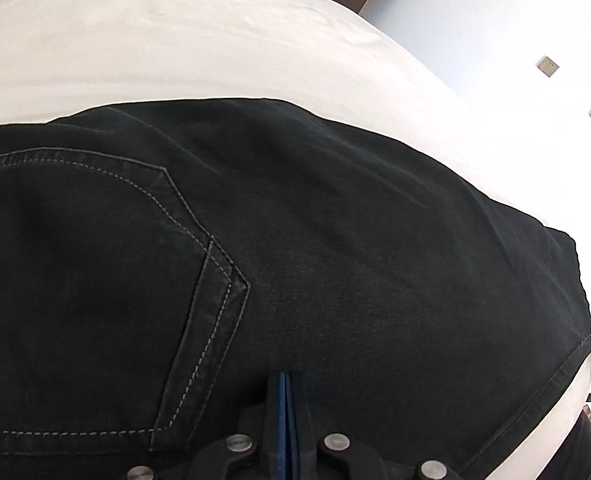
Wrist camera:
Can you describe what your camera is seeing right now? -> A pair of black denim pants with pale stitching lies across a white surface, with part of a gripper with round metal screws at the bottom edge and another dark item at the lower right.
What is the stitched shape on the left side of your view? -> A pocket
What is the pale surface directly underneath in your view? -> The pale surface is under a black garment with light stitching.
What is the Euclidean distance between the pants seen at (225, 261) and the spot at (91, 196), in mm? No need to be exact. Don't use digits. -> sixty-five millimetres
